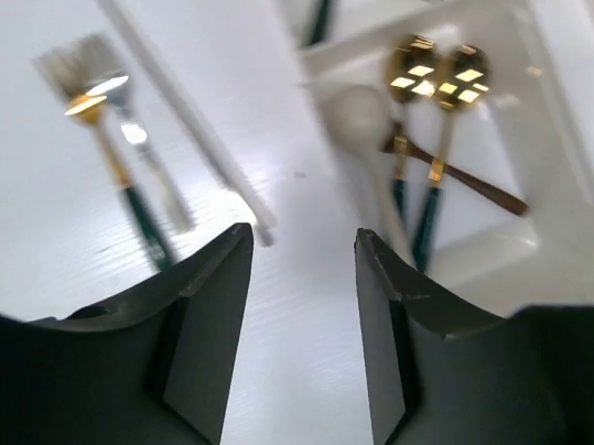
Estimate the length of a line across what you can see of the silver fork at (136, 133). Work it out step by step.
Physical span ~ 16.2 cm
Edge pixels: (82, 39), (191, 229)
Span in the image = sqrt((191 - 82)**2 + (229 - 39)**2) = 219 px
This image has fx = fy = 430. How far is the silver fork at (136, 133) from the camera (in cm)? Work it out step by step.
Depth = focal length * physical span / span in the image = 430 * 16.2 / 219 = 31.8 cm
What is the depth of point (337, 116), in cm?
29.6
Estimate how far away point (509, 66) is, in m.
0.27
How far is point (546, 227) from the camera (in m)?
0.32
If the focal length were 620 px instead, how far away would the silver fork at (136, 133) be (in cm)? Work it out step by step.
Depth = focal length * physical span / span in the image = 620 * 16.2 / 219 = 45.9 cm
